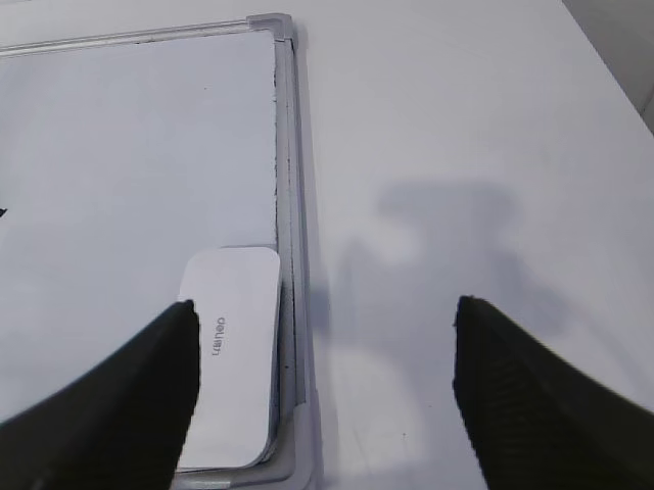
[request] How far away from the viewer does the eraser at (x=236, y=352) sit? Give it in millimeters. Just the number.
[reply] 274
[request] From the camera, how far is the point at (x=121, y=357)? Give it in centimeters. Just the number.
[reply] 9.0
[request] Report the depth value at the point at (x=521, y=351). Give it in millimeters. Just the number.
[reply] 90
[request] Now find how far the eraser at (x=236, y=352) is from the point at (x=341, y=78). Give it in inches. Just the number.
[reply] 11.5
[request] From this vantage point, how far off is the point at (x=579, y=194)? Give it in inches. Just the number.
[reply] 14.6
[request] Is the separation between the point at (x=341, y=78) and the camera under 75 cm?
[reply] yes
